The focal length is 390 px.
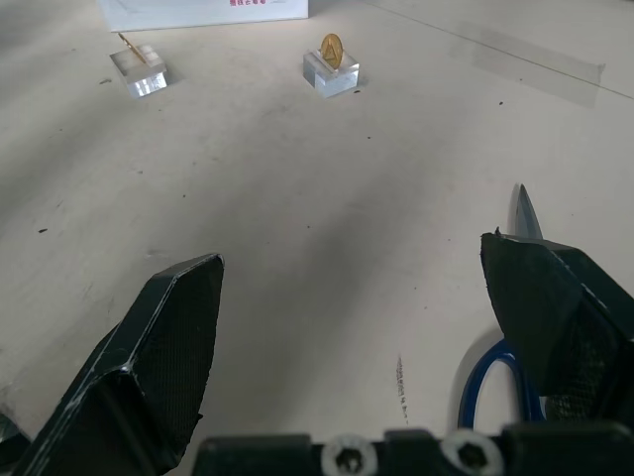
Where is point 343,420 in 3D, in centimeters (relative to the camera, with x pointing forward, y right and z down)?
(15.7, 1.1, 7.4)

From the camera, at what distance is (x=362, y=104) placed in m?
0.275

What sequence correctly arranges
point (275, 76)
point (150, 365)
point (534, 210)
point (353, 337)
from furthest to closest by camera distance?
point (275, 76) > point (534, 210) > point (353, 337) > point (150, 365)

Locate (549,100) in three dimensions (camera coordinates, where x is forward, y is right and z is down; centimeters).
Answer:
(29.2, 17.8, -10.5)

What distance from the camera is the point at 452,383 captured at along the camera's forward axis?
0.551ft

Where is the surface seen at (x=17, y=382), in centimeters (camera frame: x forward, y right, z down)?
(16.5, -12.9, 6.2)

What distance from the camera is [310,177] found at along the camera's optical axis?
23.5 centimetres

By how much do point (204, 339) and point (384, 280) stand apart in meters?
0.127

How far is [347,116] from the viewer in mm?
268

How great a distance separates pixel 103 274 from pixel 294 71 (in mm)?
197

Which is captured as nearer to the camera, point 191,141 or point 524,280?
point 524,280

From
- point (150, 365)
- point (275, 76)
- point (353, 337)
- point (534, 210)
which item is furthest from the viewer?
point (275, 76)

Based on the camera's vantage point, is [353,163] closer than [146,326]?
No

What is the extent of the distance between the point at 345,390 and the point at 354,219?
3.66 inches

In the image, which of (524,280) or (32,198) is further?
(32,198)

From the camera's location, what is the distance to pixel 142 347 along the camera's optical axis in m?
0.062

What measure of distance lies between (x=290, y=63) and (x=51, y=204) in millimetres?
192

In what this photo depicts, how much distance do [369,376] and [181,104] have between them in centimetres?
21.4

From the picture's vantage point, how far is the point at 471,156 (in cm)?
25.3

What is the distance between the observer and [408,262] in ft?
0.670

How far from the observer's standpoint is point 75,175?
0.228 meters

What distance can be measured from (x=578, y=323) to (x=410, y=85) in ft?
0.858

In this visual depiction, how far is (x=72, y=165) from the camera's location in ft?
0.763
